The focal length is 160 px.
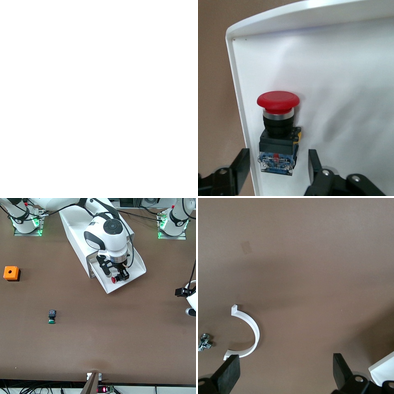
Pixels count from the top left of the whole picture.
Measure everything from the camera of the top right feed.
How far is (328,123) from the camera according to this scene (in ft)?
0.673

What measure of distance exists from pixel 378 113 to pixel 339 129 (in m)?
0.049

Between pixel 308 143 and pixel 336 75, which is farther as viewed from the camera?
pixel 308 143

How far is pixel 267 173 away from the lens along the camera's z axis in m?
0.242

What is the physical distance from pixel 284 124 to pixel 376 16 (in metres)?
0.143

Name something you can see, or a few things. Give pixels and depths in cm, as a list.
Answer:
- red button [278, 125]: 18.1 cm

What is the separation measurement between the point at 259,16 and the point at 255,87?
0.095 metres

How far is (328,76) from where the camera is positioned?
0.620ft

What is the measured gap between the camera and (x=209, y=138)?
1.002 ft

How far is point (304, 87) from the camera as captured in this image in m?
0.197

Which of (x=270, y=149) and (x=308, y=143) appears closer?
(x=270, y=149)

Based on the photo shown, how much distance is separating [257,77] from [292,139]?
0.292 feet

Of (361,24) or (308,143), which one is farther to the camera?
(308,143)

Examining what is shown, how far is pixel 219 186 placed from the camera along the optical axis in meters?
0.095

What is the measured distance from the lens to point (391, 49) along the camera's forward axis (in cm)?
17.2

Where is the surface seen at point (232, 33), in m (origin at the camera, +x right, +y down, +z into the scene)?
(-0.071, -0.071, 0.178)

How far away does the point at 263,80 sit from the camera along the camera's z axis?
20.5 cm

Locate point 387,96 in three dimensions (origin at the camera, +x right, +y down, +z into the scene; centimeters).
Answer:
(10.3, -0.2, 18.6)
